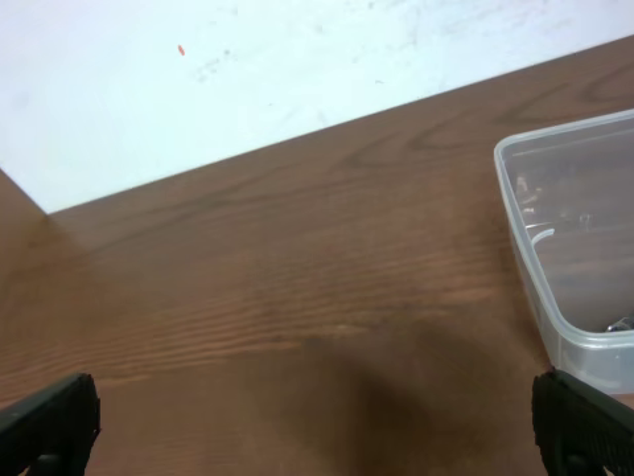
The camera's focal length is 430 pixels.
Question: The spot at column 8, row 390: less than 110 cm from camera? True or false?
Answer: True.

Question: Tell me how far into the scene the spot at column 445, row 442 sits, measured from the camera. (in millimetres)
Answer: 298 mm.

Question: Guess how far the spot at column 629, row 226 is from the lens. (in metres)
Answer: 0.362 m.

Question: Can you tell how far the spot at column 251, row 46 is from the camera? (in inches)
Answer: 21.8 in.

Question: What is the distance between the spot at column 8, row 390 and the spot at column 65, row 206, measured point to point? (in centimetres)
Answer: 35.3 cm.

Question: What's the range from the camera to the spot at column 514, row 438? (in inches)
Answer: 11.2 in.

